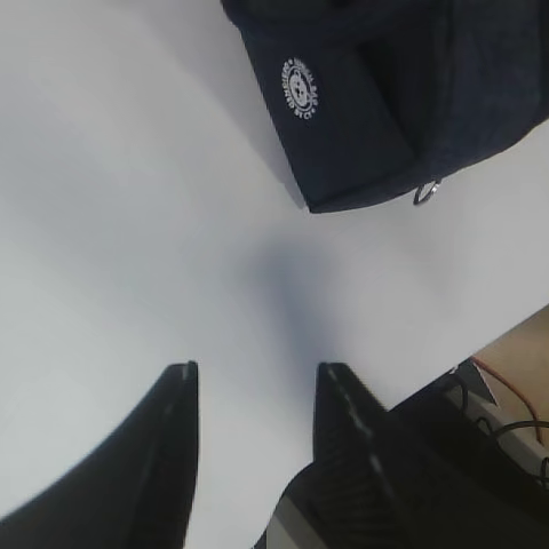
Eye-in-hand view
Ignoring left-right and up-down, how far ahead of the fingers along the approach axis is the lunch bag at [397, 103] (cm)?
16.6 cm
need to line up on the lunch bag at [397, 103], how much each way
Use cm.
6.4 cm right, then 4.8 cm up
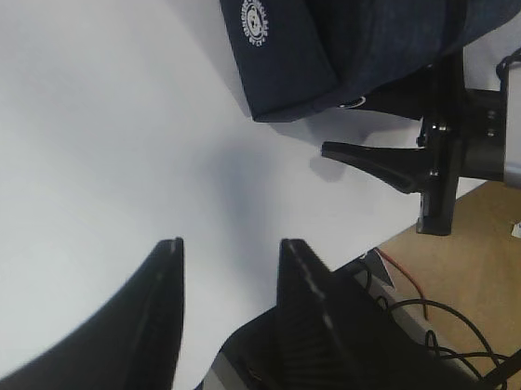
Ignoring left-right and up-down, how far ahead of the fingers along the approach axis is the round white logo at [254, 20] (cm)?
23.9 cm
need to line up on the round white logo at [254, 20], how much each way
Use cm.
1.7 cm right, then 4.6 cm up
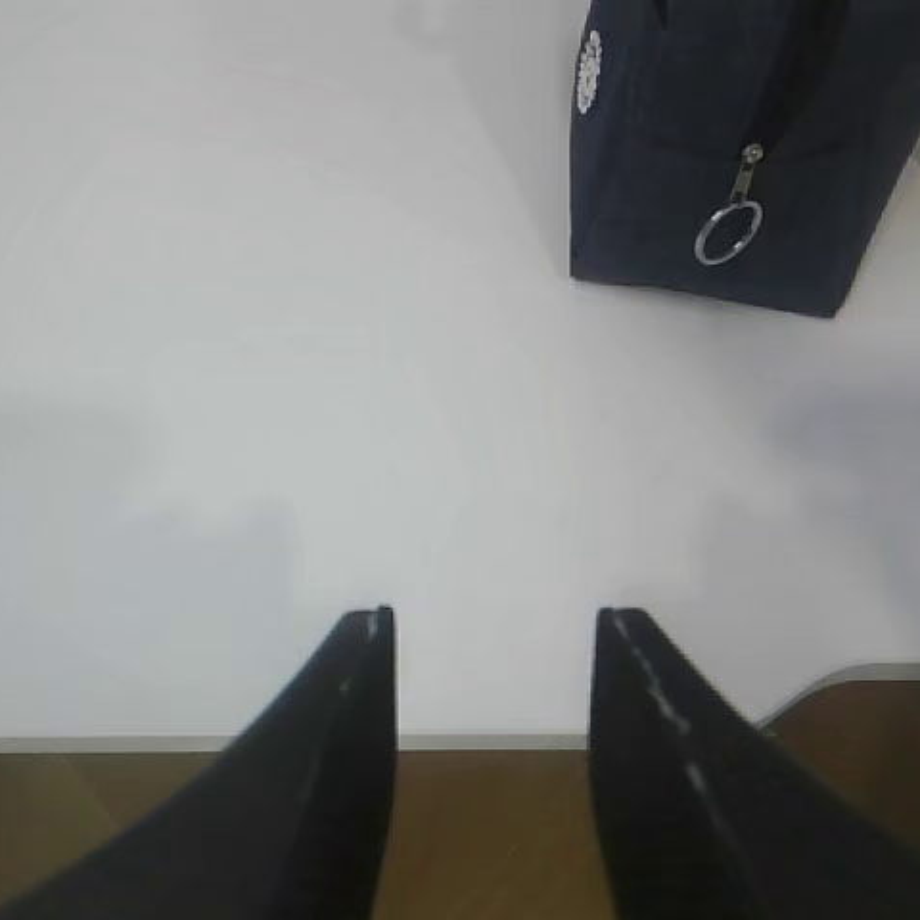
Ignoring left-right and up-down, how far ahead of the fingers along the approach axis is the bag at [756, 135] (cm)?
17.8 cm
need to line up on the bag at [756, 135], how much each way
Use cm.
7.4 cm right, then 5.7 cm up
